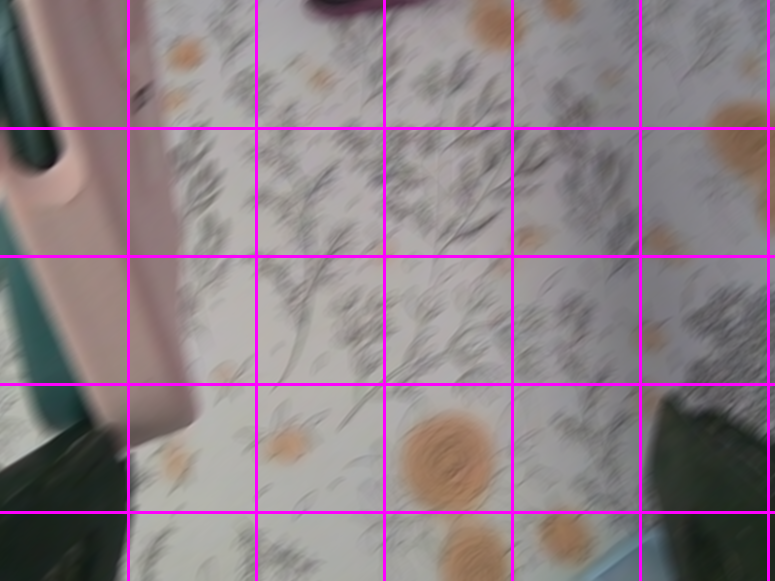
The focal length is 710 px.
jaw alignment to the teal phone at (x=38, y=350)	left 1.9 inches, up 0.6 inches
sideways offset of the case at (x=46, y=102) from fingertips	left 1.6 inches
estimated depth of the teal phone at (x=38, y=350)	3.6 inches
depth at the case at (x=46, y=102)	3.1 inches
